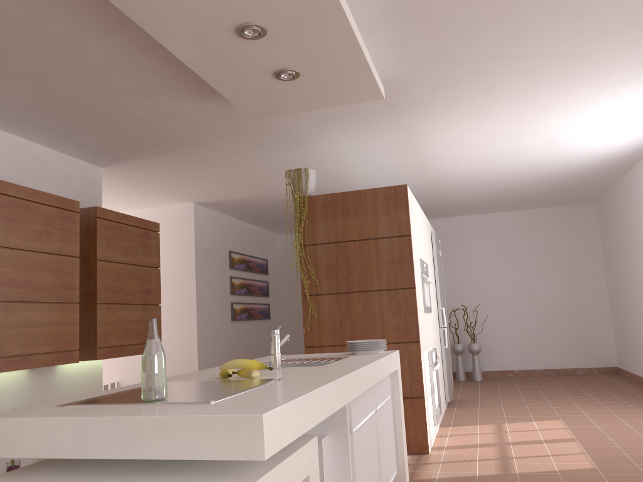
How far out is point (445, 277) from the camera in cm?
874

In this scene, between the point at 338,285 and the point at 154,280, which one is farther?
the point at 154,280

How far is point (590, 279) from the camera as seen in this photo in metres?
8.17

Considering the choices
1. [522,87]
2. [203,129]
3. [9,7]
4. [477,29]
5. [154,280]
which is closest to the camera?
[9,7]

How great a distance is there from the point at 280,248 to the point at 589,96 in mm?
6209

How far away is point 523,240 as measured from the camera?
8490mm

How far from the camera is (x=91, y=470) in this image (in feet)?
4.80

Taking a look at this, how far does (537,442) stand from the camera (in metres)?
4.18

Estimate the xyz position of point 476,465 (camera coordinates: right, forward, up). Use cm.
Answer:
(101, 364, -147)

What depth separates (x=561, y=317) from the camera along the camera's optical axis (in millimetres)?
8214

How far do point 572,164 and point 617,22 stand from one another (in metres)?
3.16

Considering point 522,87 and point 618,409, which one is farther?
point 618,409

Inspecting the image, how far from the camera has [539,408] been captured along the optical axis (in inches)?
219

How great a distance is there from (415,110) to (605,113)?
1608 millimetres

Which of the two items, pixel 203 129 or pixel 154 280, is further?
pixel 154 280

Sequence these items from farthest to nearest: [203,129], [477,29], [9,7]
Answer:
[203,129], [477,29], [9,7]

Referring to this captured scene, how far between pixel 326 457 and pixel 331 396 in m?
0.49

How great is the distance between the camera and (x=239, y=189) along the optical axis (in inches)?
245

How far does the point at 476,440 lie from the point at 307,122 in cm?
280

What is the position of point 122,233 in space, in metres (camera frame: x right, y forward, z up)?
(-1.68, 4.70, 0.07)

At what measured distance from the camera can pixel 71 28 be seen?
275 centimetres

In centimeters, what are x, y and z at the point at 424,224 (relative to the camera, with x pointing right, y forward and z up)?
(101, 545, 16)

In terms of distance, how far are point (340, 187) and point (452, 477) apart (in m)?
3.68
